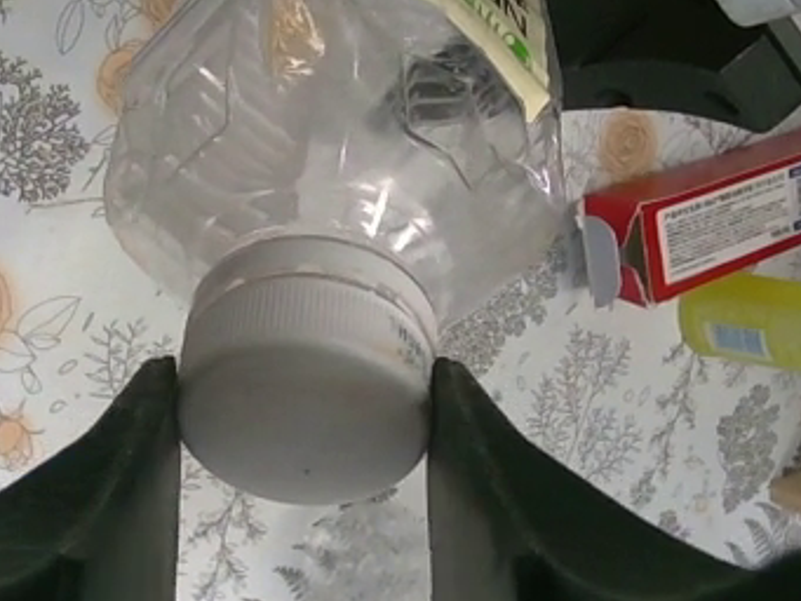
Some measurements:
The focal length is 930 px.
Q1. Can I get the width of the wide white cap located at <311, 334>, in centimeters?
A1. Around 3.7 centimeters across.

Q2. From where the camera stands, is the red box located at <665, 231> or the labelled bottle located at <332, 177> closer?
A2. The labelled bottle is nearer.

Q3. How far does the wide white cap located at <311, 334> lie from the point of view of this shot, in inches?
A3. Maybe 5.2 inches.

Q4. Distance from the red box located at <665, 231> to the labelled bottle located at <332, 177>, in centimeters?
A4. ~32.8 centimeters

